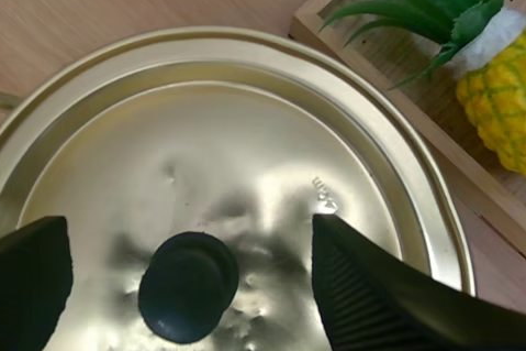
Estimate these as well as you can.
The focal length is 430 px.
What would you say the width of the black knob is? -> About 2.3 centimeters
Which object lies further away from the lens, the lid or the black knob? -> The lid
